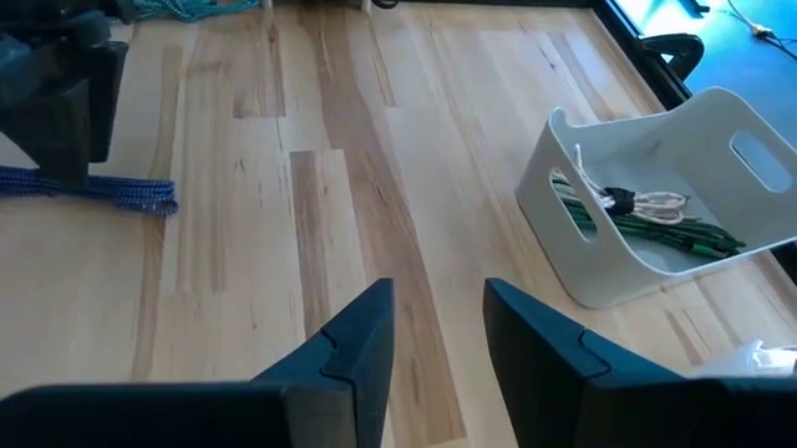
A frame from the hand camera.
depth from camera for the white bin at pixel x=648, y=224
Answer in a sentence. Relative to the camera, the white bin at pixel x=648, y=224 sits at a depth of 32.9cm.
Looking at the image, is the white bin at pixel x=648, y=224 situated on the gripper's left or right? Answer in a sentence. With the gripper as reference, the white bin at pixel x=648, y=224 sits to the right.
